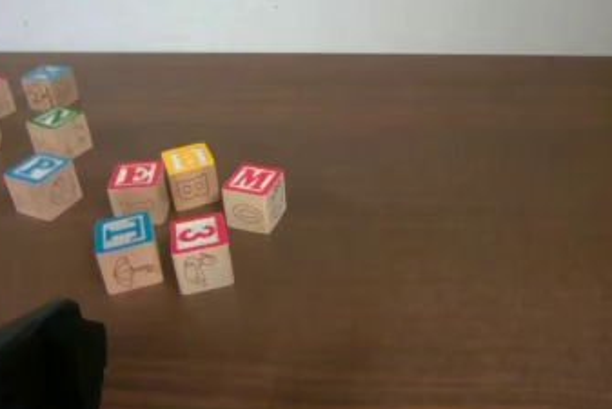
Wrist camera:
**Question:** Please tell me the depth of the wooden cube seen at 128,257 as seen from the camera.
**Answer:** Close to 0.323 meters.

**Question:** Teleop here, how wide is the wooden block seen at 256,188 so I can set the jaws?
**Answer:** It's about 0.037 meters across.

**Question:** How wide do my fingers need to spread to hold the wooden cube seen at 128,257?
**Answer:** Around 0.030 meters, I'd say.

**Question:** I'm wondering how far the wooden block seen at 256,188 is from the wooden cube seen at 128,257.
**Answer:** approx 0.083 meters

